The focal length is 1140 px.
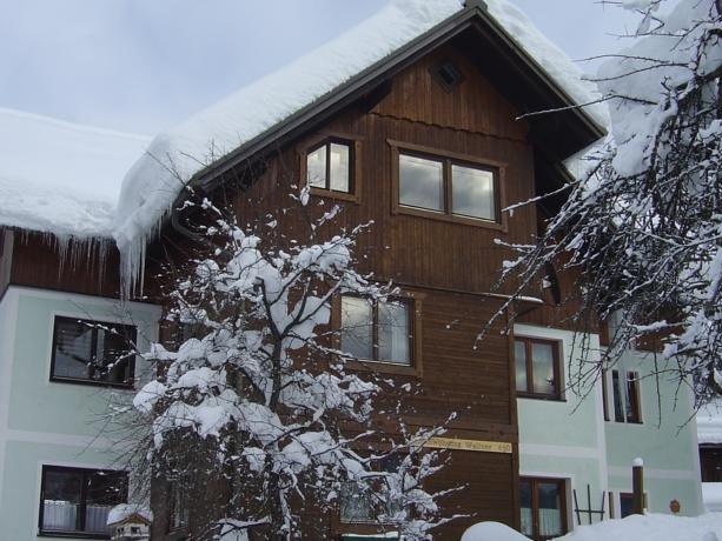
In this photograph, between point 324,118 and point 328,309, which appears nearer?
point 328,309

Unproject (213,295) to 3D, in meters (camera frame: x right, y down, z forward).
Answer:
(-1.61, 0.28, 12.48)

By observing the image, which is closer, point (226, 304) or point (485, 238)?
point (226, 304)

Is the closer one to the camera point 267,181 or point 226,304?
point 226,304

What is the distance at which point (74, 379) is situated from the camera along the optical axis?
1666cm

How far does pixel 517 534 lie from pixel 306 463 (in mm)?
2382

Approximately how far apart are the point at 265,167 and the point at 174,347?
2716 mm

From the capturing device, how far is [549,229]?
282 inches

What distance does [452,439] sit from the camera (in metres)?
15.5

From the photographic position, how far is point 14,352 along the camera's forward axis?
1635 cm

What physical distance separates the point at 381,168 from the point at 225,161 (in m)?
2.84

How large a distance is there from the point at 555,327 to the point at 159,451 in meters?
8.62

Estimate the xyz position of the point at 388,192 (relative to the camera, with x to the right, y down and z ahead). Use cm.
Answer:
(38, -111, 1617)

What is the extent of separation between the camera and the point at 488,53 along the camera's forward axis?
17.3m

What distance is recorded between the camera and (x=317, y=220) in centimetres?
1496

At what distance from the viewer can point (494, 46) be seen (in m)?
17.0

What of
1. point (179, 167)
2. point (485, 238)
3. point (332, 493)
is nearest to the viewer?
point (332, 493)

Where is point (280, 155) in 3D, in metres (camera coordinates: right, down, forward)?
(-1.04, -1.49, 14.85)

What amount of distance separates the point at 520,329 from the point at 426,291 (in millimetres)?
2856

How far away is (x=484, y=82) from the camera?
17606mm

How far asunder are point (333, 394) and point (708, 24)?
669 centimetres

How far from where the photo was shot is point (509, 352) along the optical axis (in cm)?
1642

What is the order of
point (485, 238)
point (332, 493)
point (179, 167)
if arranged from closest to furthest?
point (332, 493) < point (179, 167) < point (485, 238)
